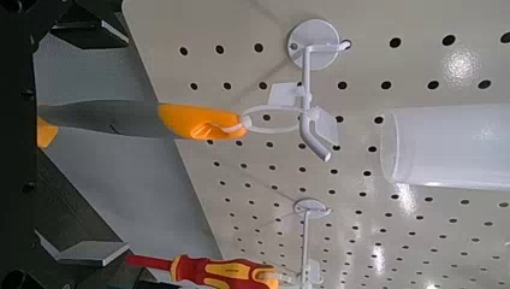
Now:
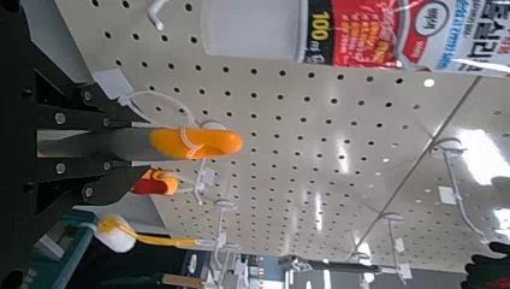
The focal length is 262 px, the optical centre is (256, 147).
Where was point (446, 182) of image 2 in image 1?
out of view
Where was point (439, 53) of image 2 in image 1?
out of view
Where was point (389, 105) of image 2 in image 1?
out of view
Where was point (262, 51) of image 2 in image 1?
[483, 185]
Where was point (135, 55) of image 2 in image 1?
hidden
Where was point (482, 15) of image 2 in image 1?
out of view
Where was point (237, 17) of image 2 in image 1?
[452, 144]
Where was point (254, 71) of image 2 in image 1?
[372, 149]
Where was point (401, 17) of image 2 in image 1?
out of view
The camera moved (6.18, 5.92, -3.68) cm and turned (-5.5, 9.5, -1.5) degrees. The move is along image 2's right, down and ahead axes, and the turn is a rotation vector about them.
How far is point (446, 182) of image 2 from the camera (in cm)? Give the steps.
Same point in image 1: out of view, so can't triangulate
Estimated depth ≈ 35.9 cm
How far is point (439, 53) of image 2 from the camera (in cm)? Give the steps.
Same point in image 1: out of view, so can't triangulate
Estimated depth ≈ 13.5 cm
